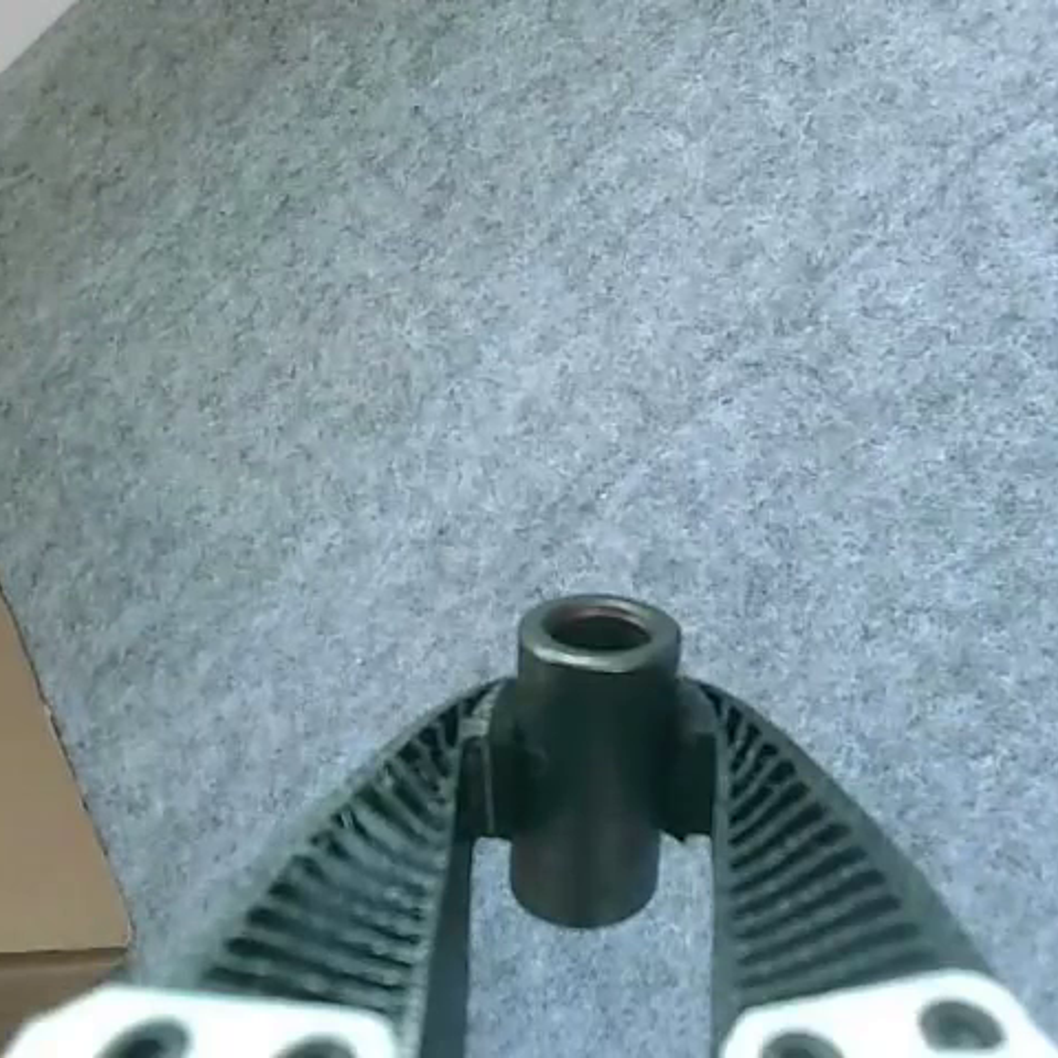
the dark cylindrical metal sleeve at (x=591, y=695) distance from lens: 11.1 centimeters
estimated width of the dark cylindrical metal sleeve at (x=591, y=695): 1.6 centimeters
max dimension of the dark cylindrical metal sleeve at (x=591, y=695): 3.9 centimeters
